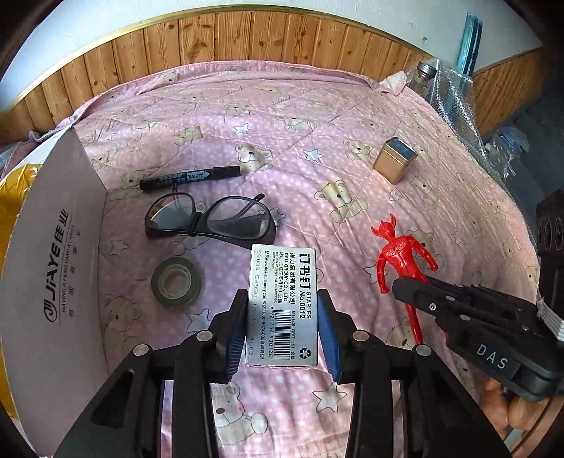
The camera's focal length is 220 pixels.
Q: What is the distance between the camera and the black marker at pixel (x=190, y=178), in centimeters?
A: ~24.1 centimeters
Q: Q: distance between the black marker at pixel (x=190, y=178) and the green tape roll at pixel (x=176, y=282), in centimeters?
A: ~13.1 centimeters
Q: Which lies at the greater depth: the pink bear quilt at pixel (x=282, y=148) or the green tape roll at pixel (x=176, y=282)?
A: The pink bear quilt
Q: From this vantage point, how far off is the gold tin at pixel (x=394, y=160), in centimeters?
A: ~26.6 centimeters
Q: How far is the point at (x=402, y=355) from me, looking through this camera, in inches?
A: ~2.7 inches
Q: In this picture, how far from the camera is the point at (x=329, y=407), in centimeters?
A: ~13.6 centimeters
